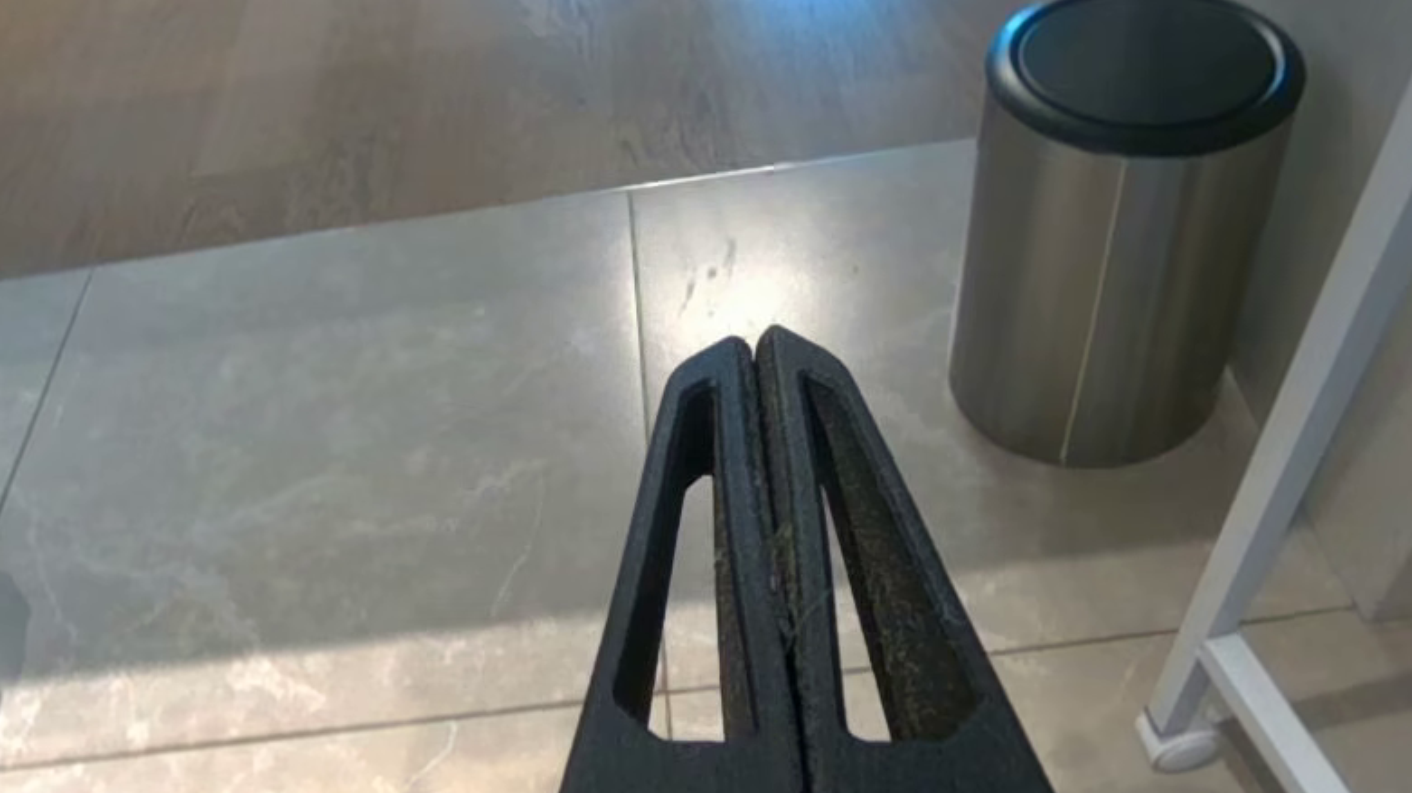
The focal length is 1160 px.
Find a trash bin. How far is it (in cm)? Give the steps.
Pixel: (1143, 74)
Edges: (975, 185), (1249, 261)
Apparent size = √((1249 - 975)² + (261 - 185)²) = 284 px
Real size ≈ 19.5 cm
Depth = focal length × real size / apparent size = 1160 × 19.5 / 284 = 79.6 cm
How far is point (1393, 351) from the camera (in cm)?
72.9
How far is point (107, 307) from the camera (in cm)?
120.2
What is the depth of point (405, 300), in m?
1.153
